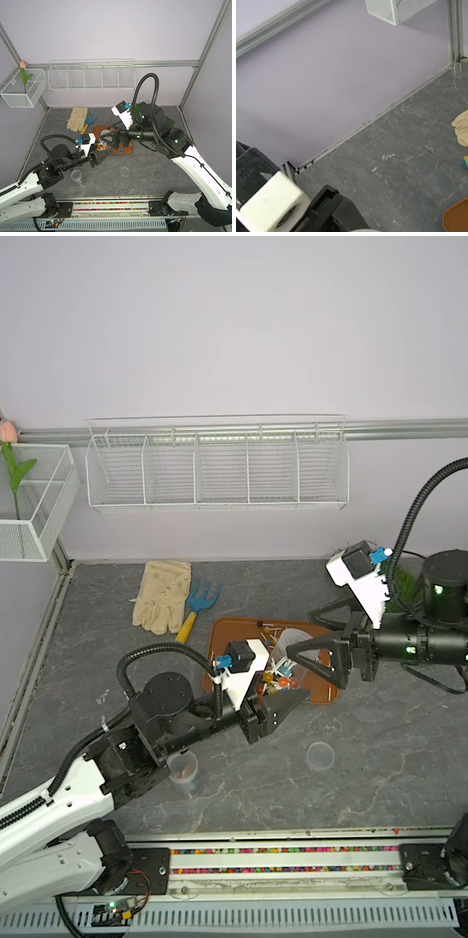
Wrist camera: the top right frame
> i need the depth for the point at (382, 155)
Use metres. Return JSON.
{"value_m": 0.678}
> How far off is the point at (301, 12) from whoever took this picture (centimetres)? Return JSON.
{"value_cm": 60.7}
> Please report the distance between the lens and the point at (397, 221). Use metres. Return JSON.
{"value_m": 0.522}
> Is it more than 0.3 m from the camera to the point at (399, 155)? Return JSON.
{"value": true}
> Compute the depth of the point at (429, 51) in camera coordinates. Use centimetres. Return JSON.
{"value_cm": 84.2}
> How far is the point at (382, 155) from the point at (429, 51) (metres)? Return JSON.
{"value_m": 0.400}
